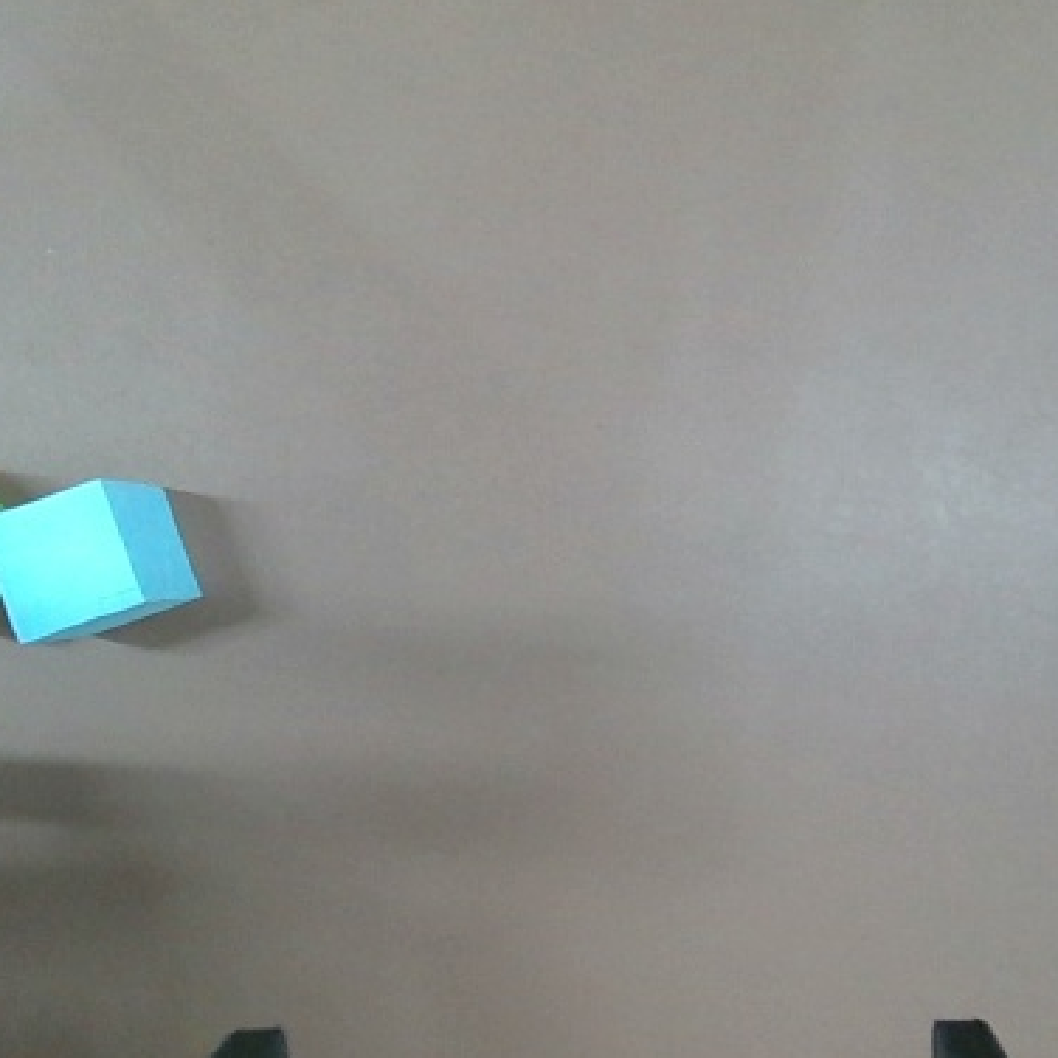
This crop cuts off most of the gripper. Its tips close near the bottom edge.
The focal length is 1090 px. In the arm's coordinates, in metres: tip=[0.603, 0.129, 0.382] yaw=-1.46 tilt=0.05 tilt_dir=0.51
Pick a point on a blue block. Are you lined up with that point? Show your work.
Blue block: pixel (91, 558)
Going straight down, the gripper lands at: (675, 707)
Gap right in the picture ≈ -0.257 m
Gap up in the picture ≈ 0.079 m
Picture right, in the arm's axes = (cos(yaw), sin(yaw)) = (cos(-1.46), sin(-1.46)) = (0.111, -0.994)
Picture up, in the arm's axes = (-sin(yaw), cos(yaw)) = (0.994, 0.111)
Move = gap right × picture right + gap up × picture up = -0.257 × (0.111, -0.994) + 0.079 × (0.994, 0.111) = (0.050, 0.264) m
New position = tip + move = (0.603, 0.129) + (0.050, 0.264) = (0.653, 0.393) m
Length of the move = √(0.050² + 0.264²) = 0.269 m
Lined up (within 0.02 m)? 0.269 ≥ 0.02, so no
